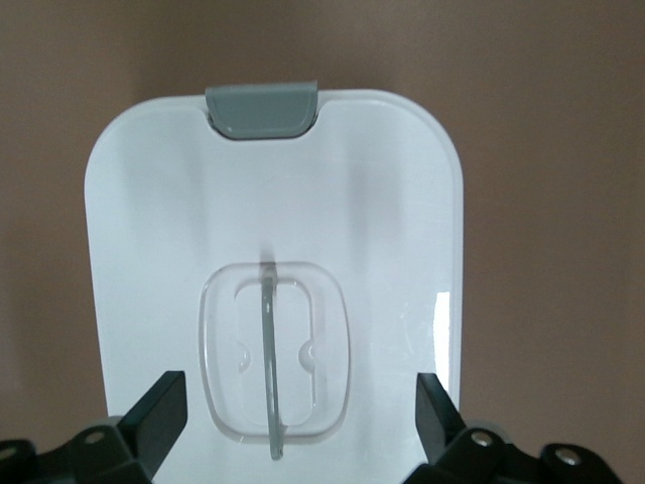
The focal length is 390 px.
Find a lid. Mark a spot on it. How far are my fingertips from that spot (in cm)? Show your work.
Where the fingertips would meet: at (301, 394), depth ~ 16.4 cm
Lid: at (283, 269), depth ~ 24.3 cm
Forward = object depth - fingertip depth = 24.3 - 16.4 = 7.9 cm
Right of the fingertips ~ -1.6 cm
Down from the fingertips ~ -4.8 cm
Straight-line distance = sqrt(forward**2 + right**2 + down**2) = sqrt(7.9**2 + (-1.6)**2 + (-4.8)**2) = 9.4 cm
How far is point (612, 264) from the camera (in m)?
0.384
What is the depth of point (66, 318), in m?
0.414
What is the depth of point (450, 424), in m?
0.115
